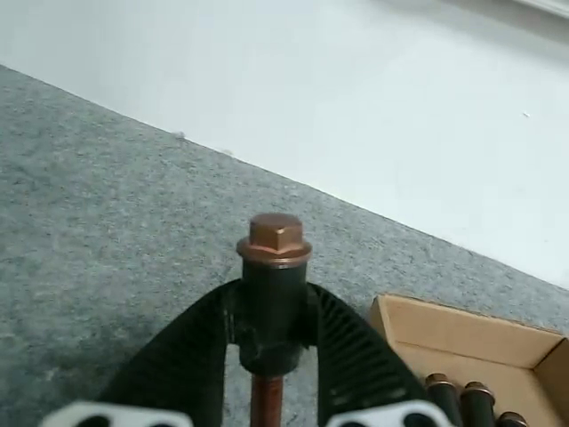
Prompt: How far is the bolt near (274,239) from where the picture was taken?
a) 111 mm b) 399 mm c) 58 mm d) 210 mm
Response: a

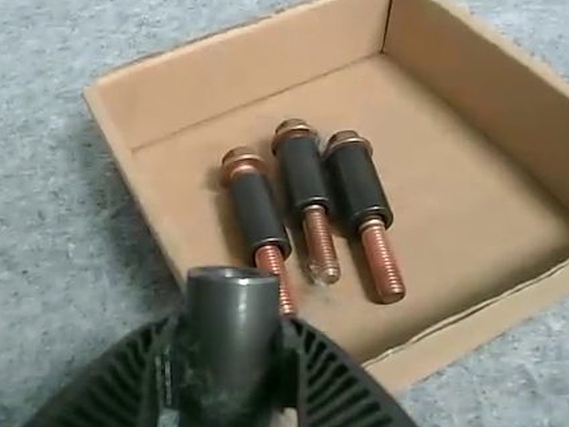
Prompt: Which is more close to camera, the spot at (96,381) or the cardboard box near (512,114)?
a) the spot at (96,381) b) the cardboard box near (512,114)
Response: a

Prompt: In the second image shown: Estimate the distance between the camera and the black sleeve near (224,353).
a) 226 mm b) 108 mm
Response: b

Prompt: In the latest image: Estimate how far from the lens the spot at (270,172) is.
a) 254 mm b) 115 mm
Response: a

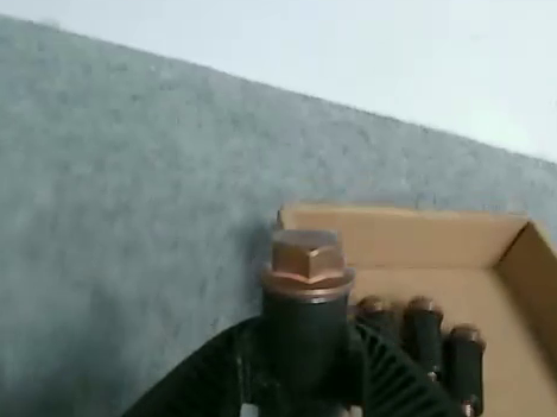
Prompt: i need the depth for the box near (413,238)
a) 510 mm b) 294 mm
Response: b

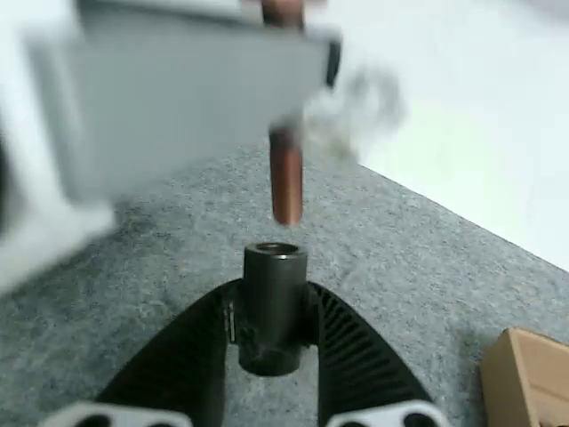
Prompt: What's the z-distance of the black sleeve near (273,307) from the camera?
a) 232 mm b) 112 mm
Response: b

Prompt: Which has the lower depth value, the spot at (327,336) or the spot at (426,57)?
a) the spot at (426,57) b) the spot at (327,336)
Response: b

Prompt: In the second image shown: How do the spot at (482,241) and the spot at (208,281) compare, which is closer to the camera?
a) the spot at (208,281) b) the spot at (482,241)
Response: a

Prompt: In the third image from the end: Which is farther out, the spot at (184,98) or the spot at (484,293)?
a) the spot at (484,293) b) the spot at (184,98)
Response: b

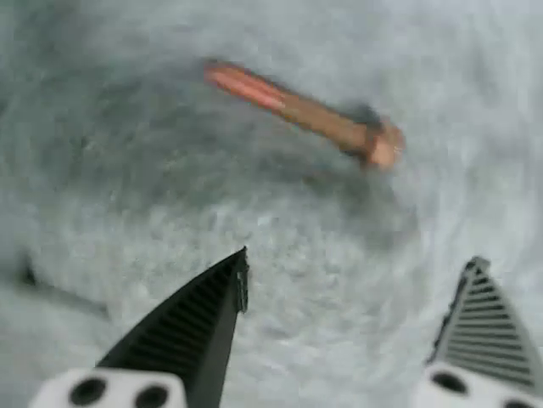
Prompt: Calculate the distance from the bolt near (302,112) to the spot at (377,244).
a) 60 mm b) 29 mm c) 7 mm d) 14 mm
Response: a

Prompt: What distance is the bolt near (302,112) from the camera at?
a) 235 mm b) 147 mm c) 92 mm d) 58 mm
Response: b

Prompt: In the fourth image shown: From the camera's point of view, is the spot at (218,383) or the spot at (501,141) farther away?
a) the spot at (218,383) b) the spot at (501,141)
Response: b

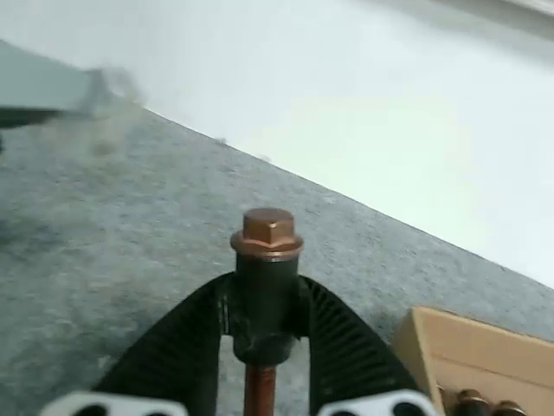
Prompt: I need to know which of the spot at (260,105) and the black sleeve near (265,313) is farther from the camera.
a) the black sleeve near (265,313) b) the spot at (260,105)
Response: b

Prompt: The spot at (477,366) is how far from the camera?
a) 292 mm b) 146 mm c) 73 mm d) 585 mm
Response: a

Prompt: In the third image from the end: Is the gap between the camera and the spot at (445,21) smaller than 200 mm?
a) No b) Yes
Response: a

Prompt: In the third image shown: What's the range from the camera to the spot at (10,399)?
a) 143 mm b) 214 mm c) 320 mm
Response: b

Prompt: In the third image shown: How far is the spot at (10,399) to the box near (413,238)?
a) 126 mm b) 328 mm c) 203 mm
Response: c

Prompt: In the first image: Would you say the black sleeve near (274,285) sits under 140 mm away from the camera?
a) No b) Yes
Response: b

